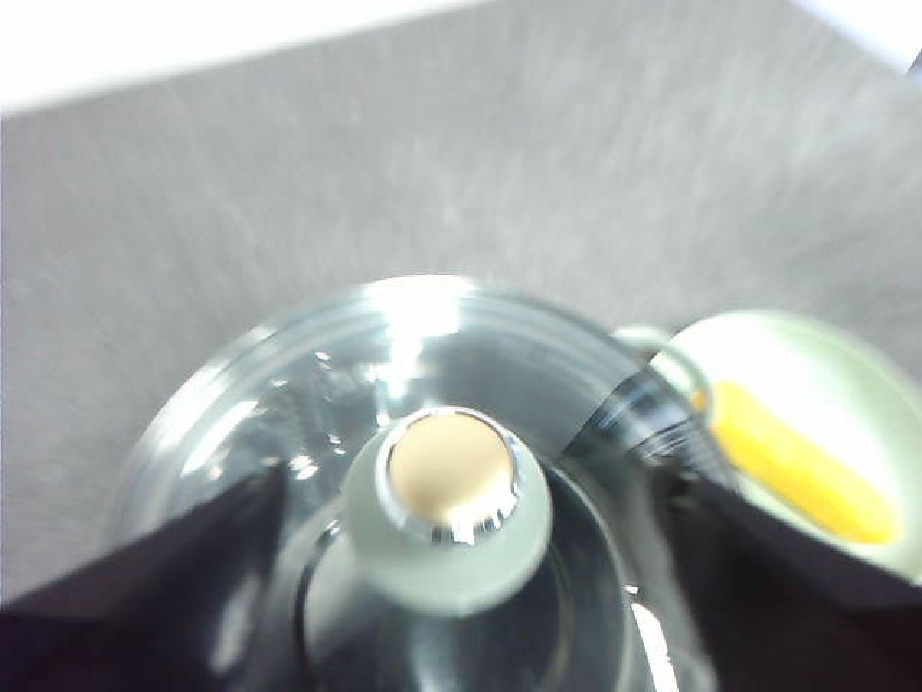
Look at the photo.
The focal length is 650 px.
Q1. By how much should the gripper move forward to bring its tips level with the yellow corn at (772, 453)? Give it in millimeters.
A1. The yellow corn at (772, 453) is 242 mm ahead.

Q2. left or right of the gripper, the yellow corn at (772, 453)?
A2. It's right for the yellow corn at (772, 453).

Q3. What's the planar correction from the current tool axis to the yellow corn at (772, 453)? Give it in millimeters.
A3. Shift 186 mm right and 132 mm down.

